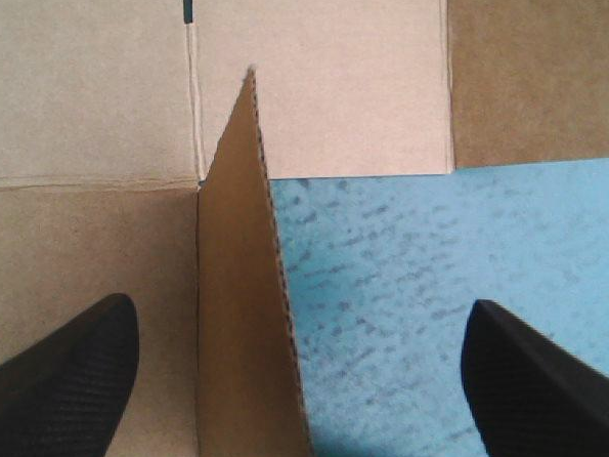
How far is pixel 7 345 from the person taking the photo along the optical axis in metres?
0.180

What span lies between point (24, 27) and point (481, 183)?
0.186 meters

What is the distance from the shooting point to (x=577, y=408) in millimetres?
80

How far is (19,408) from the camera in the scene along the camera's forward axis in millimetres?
74

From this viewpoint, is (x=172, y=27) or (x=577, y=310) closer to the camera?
(x=172, y=27)

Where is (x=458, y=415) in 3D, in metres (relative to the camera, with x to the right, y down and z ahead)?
(0.062, 0.076, 0.213)

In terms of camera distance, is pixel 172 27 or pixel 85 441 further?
pixel 172 27

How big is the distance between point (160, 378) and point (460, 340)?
0.392ft

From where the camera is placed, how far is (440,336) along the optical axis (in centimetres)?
21.1

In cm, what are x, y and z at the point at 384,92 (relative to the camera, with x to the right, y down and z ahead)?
(3.3, -5.5, 20.4)

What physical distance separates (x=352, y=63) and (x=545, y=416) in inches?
5.93

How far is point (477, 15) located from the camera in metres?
0.201

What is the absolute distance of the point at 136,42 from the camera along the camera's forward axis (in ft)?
0.610

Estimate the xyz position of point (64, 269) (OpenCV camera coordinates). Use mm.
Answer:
(-86, 15, 182)

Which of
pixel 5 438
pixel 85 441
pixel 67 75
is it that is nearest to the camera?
pixel 5 438

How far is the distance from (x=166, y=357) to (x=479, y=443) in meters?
0.131

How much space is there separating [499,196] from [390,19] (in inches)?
3.39

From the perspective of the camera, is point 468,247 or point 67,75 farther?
point 468,247

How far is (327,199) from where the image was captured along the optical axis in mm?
202

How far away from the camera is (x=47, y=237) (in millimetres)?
181

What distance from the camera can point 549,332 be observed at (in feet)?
0.719

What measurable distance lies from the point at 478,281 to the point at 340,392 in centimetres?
7.3

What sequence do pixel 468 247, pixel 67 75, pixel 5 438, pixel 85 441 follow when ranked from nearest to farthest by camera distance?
1. pixel 5 438
2. pixel 85 441
3. pixel 67 75
4. pixel 468 247
